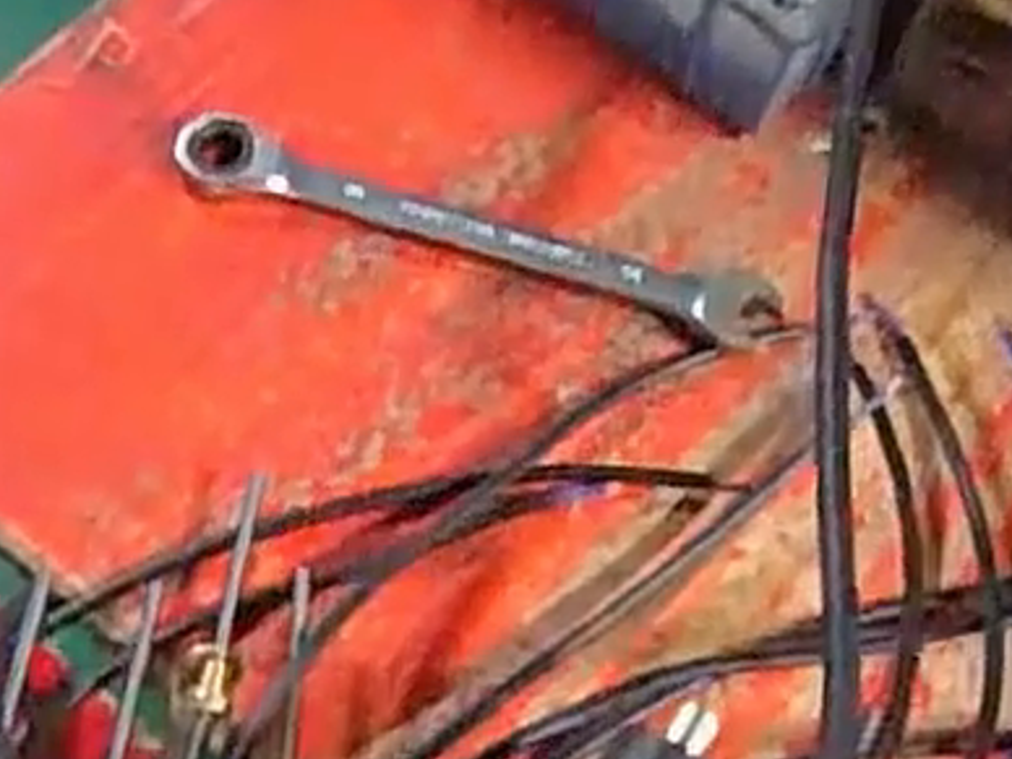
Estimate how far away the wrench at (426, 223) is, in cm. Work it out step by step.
Edges: (172, 142), (784, 331)
Real size across the view ≈ 15.8 cm
Size in the image = √((784 − 172)² + (331 − 142)²) = 641 px
Focal length ≈ 1730 px
Depth = focal length × real size ÷ size in the image = 1730 × 15.8 ÷ 641 = 42.6 cm
